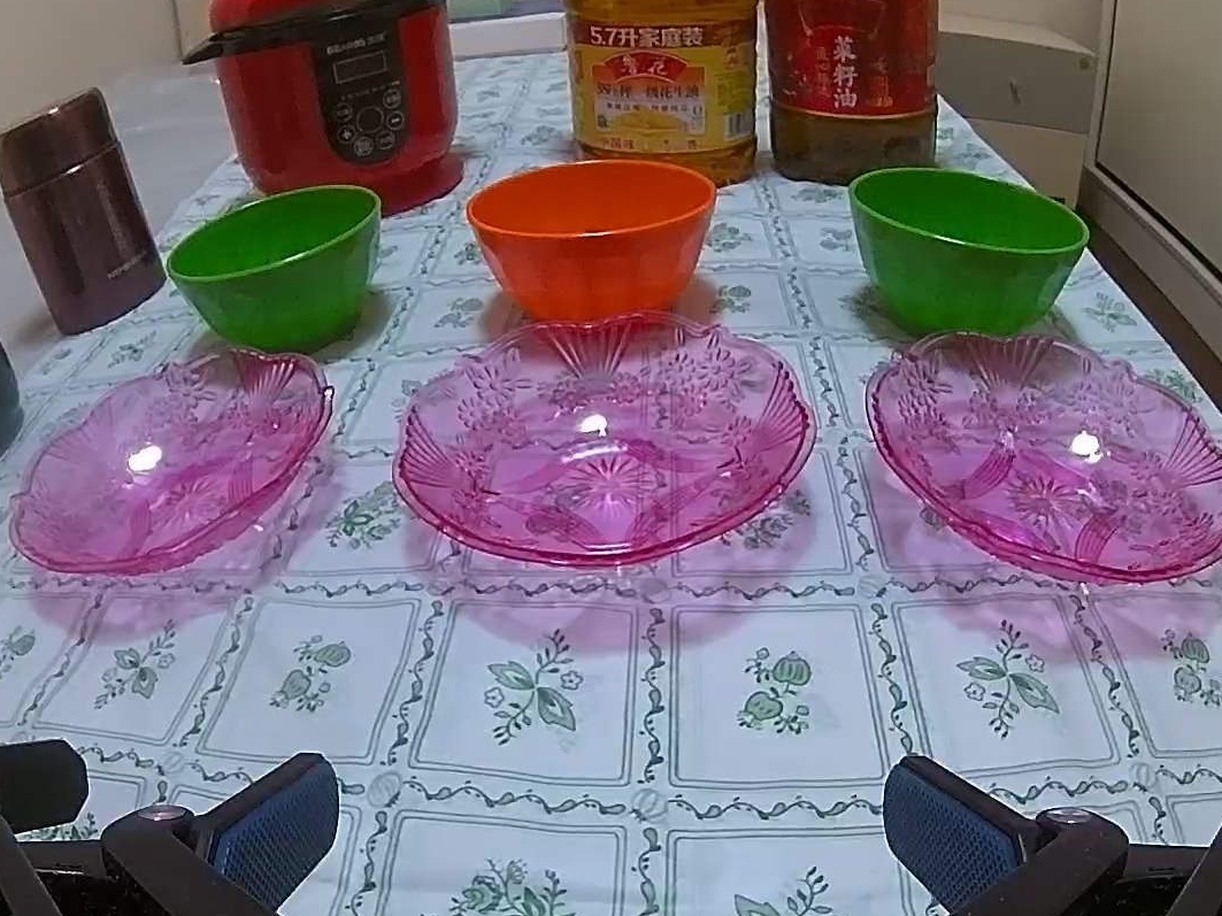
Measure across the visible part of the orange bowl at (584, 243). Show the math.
Real size ≈ 12.8 cm
Edge pixels: (485, 256), (709, 221)
Size in the image = sqrt((709 - 485)^2 + (256 - 221)^2) = 227 px
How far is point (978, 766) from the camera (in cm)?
27.4
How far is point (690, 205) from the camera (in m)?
0.510
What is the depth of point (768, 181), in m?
0.691
